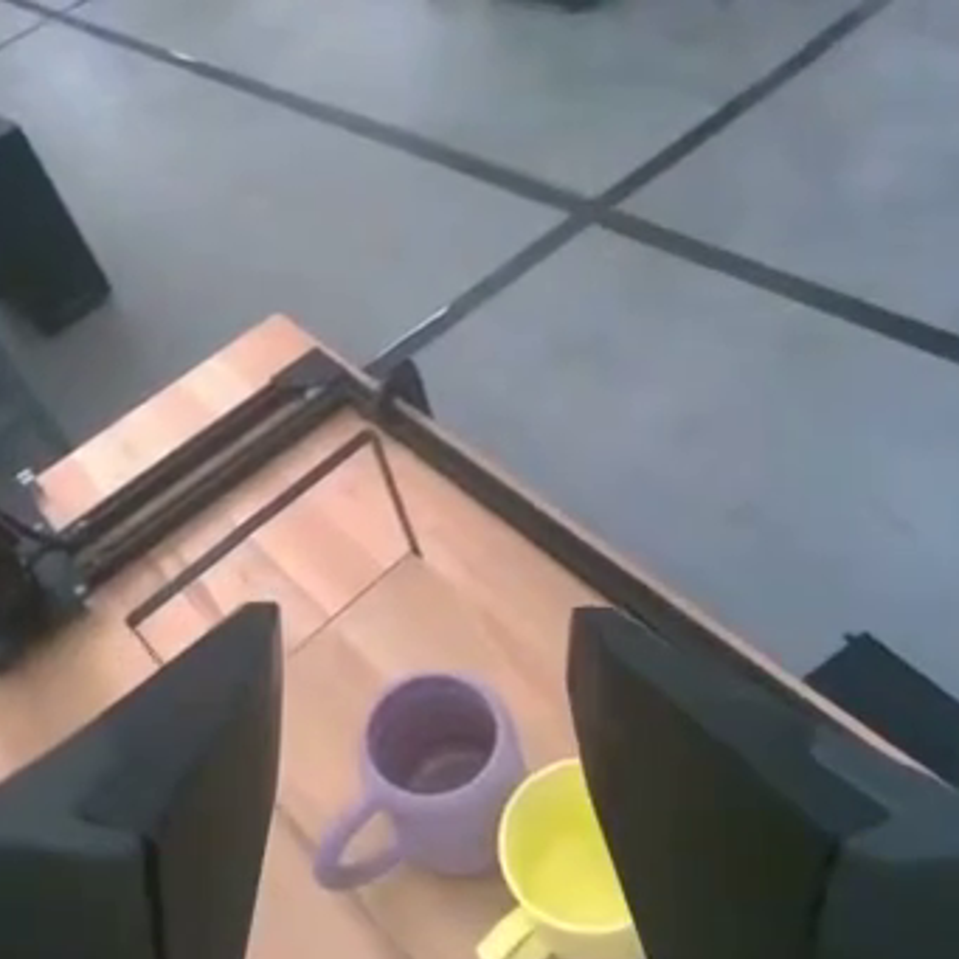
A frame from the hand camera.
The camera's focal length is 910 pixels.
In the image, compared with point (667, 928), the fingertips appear higher.
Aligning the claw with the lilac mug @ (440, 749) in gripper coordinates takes 4.3 cm to the right and 26.8 cm down.
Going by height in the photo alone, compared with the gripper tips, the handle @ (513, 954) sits lower.
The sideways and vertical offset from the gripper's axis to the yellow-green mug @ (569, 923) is 10.5 cm to the right and 31.7 cm down.
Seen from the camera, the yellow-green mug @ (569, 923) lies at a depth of 47.6 cm.
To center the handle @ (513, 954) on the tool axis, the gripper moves 7.5 cm to the right and 33.1 cm down.
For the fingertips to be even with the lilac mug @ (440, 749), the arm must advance 35.6 cm.
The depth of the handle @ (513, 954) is 47.3 cm.
